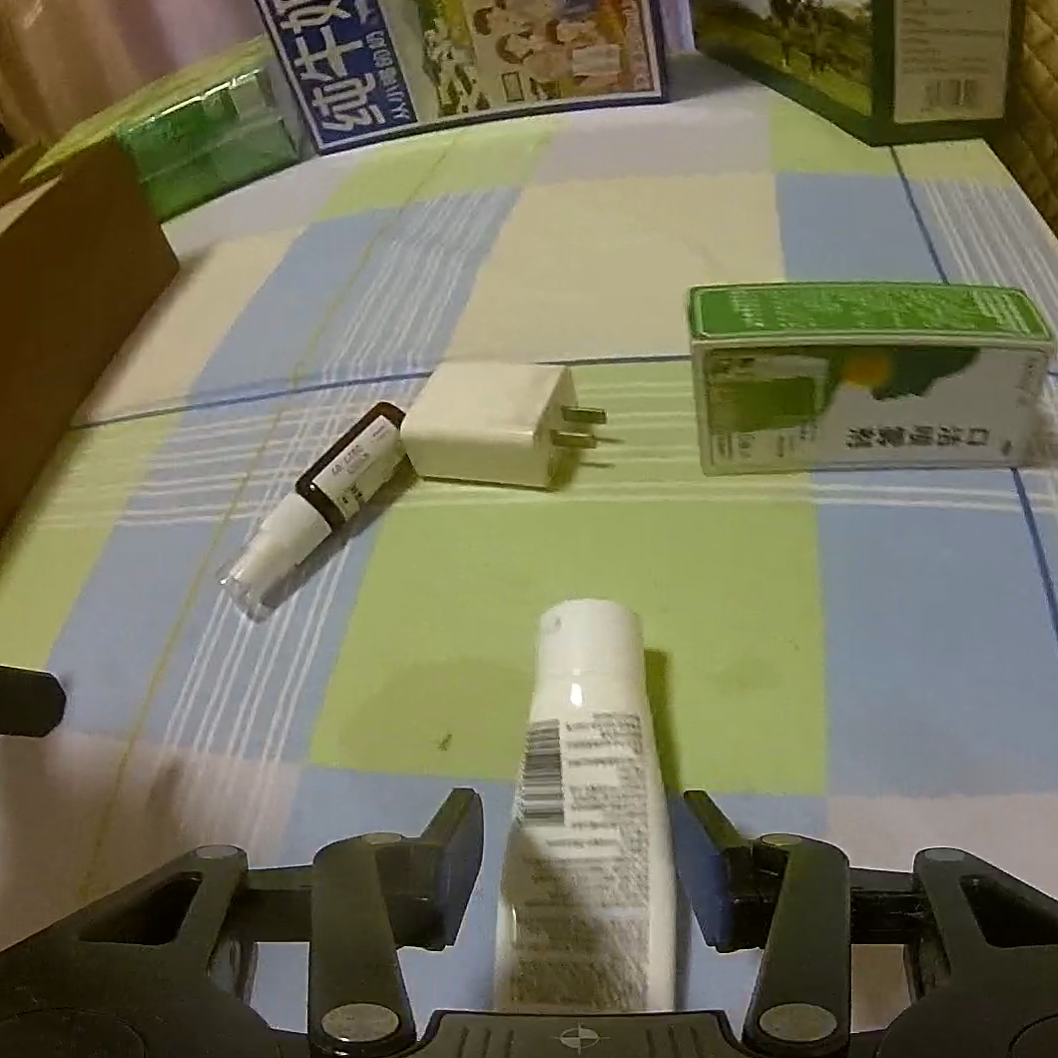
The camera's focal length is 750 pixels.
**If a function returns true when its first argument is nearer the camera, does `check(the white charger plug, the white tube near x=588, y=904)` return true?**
no

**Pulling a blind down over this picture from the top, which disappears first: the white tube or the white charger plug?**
the white charger plug

